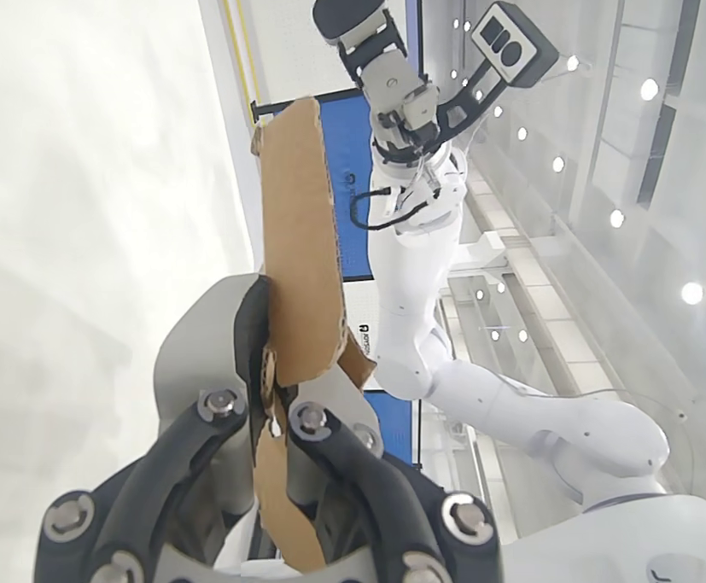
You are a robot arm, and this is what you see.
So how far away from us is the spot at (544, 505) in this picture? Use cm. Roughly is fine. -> About 488 centimetres.
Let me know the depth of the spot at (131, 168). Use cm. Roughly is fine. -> About 34 centimetres.
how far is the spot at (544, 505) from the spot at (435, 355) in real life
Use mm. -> About 5213 millimetres.
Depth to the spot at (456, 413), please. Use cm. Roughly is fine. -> About 67 centimetres.
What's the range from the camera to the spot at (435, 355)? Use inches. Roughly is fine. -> About 27 inches.
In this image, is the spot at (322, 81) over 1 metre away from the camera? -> Yes.
